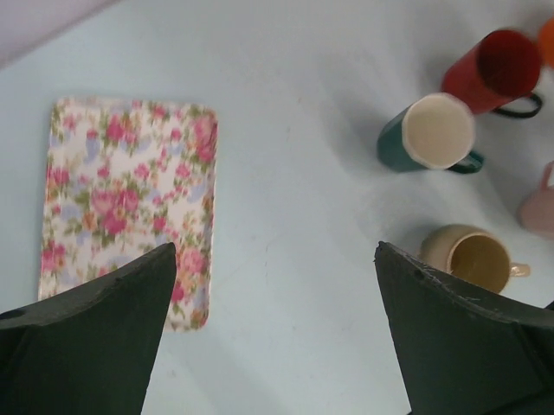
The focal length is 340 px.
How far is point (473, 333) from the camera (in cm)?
7.4
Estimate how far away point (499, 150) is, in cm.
49.7
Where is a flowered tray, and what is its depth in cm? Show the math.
Location: (132, 168)
Opposite edges: (44, 208), (212, 219)
Span in the image = √((212 - 44)² + (219 - 208)²) = 168 px
Actual span ≈ 21.4 cm
Depth = focal length × actual span / span in the image = 340 × 21.4 / 168 = 43.3 cm
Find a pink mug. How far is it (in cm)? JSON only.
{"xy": [537, 209], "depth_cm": 46.1}
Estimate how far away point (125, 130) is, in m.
0.45
